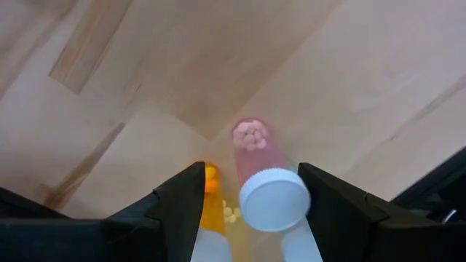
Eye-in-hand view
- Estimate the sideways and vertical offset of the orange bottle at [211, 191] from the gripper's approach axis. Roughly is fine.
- Left by 2 cm, then down by 3 cm.
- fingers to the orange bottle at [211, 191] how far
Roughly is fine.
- Approximately 5 cm.
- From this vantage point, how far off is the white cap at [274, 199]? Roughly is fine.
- Approximately 9 cm.
